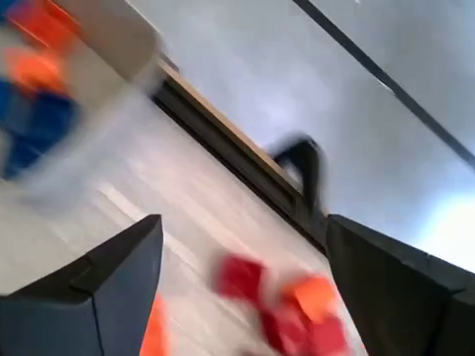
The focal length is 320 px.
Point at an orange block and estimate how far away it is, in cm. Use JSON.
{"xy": [311, 292], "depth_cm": 24.1}
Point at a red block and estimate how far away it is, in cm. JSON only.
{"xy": [284, 326], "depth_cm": 23.0}
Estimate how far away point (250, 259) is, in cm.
26.5
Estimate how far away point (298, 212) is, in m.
0.274
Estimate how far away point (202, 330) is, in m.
0.243
